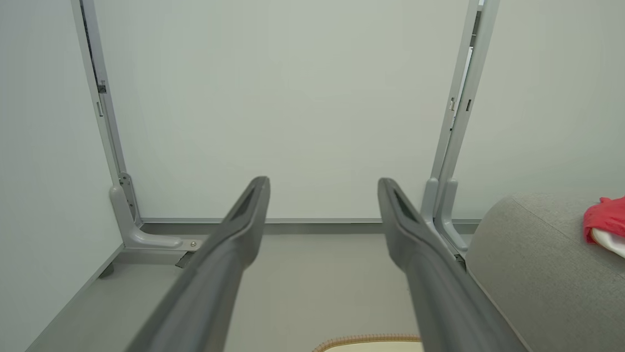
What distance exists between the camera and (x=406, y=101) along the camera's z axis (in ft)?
2.577

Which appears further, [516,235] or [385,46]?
[385,46]

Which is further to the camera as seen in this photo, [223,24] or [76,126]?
[223,24]

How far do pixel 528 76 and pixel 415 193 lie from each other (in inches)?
18.82

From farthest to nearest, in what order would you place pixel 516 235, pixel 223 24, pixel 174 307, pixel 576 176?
1. pixel 576 176
2. pixel 223 24
3. pixel 516 235
4. pixel 174 307

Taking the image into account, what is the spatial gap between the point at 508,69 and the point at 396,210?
922 mm

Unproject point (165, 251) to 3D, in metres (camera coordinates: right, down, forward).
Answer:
(-0.418, 0.215, 0.775)

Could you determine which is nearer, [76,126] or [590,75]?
[76,126]

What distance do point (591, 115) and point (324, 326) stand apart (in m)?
1.059

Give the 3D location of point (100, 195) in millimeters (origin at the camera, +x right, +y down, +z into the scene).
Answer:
(-516, 48, 656)

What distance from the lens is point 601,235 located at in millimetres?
402

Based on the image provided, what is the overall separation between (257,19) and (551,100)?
0.903 meters

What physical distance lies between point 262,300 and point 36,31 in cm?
73.3

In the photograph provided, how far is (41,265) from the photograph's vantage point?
1.652ft

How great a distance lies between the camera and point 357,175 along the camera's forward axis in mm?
869

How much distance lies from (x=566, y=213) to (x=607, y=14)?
26.72 inches

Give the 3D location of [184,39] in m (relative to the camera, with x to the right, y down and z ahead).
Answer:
(-0.322, -0.346, 0.675)

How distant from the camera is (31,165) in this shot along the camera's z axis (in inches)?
18.65

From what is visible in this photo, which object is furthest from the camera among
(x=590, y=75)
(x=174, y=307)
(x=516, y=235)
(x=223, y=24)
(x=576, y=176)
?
(x=576, y=176)

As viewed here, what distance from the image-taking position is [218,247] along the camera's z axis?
75 mm

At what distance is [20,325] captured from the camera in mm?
458

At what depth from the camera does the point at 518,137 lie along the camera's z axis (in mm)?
850

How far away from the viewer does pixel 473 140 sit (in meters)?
0.845
